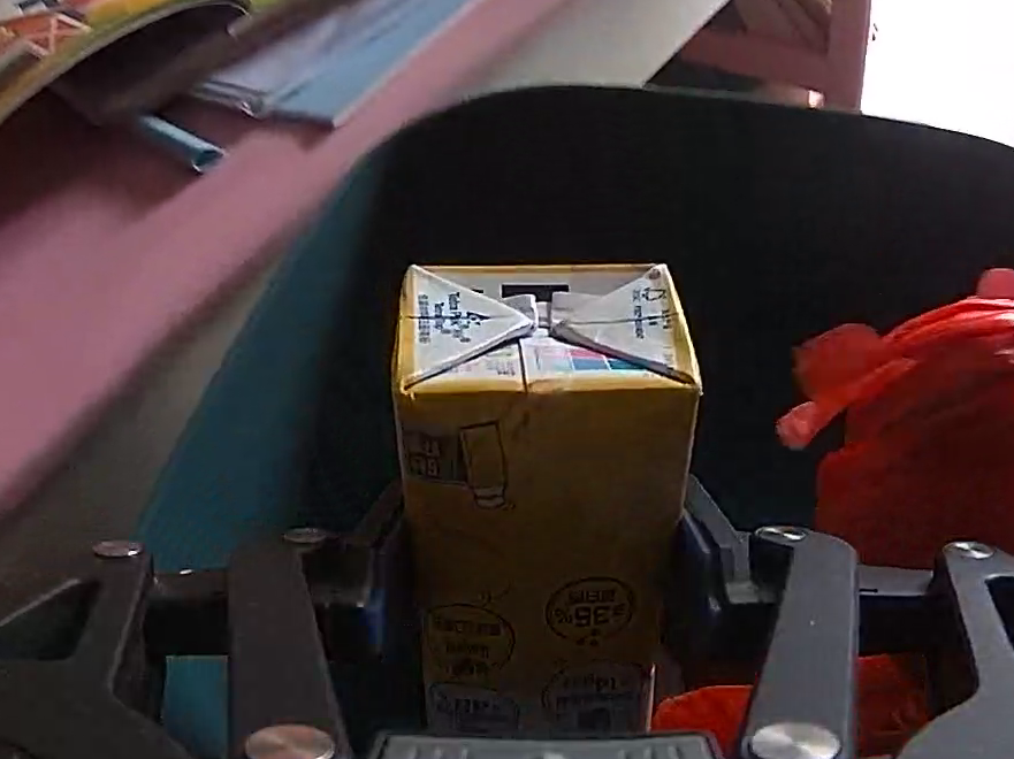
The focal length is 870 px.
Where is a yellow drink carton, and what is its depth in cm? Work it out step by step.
Position in the image: (546, 429)
Edges: (404, 501), (683, 498)
Span in the image = sqrt((683 - 404)**2 + (501 - 498)**2) = 279 px
Actual span ~ 3.8 cm
Distance from the camera = focal length * actual span / span in the image = 870 * 3.8 / 279 = 11.8 cm
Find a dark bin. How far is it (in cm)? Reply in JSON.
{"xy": [783, 165], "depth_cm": 25.3}
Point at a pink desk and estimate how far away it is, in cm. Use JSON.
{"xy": [13, 351], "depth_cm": 19.8}
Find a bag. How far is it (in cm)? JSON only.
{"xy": [1013, 429], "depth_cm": 11.9}
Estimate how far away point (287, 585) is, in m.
0.089
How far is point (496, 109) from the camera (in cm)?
25.1
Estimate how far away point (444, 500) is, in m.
0.115
